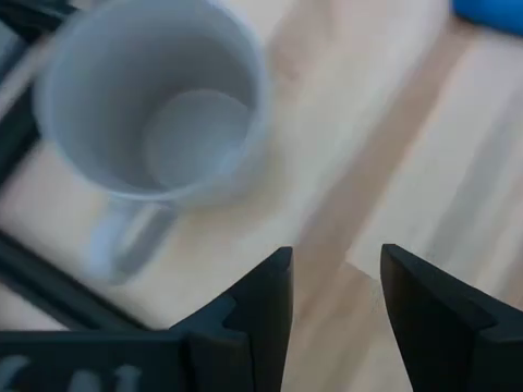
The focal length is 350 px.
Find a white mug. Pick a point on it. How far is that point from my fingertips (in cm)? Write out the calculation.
Where the fingertips would meet: pixel (336, 261), depth ~ 11.0 cm
White mug: pixel (150, 97), depth ~ 22.7 cm
Ahead = object depth - fingertip depth = 22.7 - 11.0 = 11.7 cm
Right of the fingertips ~ -10.9 cm
Down from the fingertips ~ -8.5 cm
Total distance = sqrt(ahead**2 + right**2 + down**2) = sqrt(11.7**2 + (-10.9)**2 + (-8.5)**2) = 18.1 cm
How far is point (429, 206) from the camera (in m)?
0.250
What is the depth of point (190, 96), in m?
0.252
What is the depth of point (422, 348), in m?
0.077
